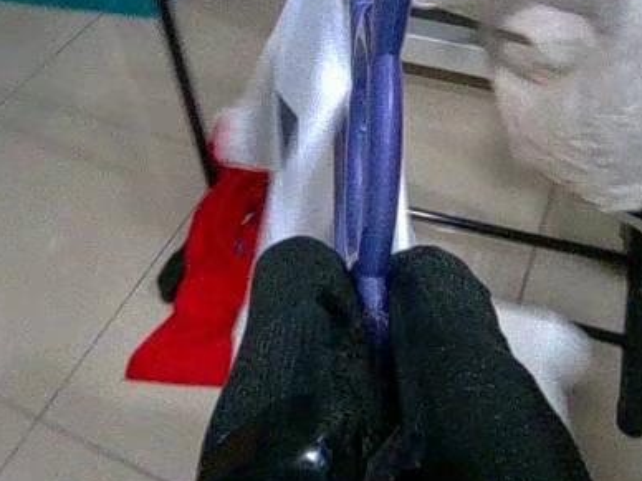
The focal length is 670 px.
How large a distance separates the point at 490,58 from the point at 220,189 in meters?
0.451

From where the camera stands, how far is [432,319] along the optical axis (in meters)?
0.077

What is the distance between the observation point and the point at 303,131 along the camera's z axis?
0.145m

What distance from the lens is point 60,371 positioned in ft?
2.999

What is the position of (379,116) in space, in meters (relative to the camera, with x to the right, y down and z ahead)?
(0.008, -0.018, 0.095)

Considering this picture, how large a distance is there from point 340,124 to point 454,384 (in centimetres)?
8.6

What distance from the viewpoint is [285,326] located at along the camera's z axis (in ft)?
0.237

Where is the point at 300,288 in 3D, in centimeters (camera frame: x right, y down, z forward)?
(-0.3, 0.6, 7.9)

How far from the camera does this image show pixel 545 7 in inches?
22.24

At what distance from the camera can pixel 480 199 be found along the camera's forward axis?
1.010 metres

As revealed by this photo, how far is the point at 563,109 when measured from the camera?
59.6cm

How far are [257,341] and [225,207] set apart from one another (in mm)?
890

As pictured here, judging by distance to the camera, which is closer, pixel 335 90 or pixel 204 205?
pixel 335 90

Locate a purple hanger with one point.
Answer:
(373, 96)

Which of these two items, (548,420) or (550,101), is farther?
(550,101)

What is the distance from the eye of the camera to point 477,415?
63 mm

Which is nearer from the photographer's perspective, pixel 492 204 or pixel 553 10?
pixel 553 10
